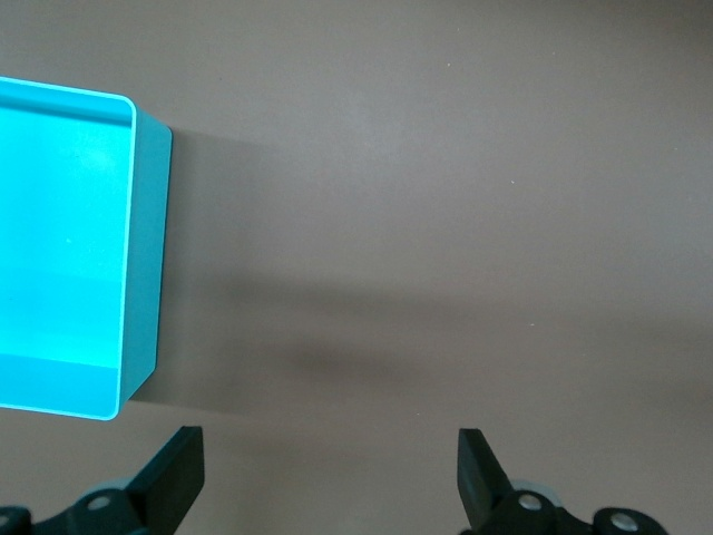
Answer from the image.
From the camera's viewpoint, the farther of the surface at column 256, row 299 and the surface at column 546, row 514 is the surface at column 256, row 299.
From where the picture was taken, the surface at column 662, row 174 is about 50.3 cm away.
The range from the camera to the surface at column 519, row 62 is 48.2 cm.
The camera is separated from the surface at column 323, row 301 by 52.7 cm.
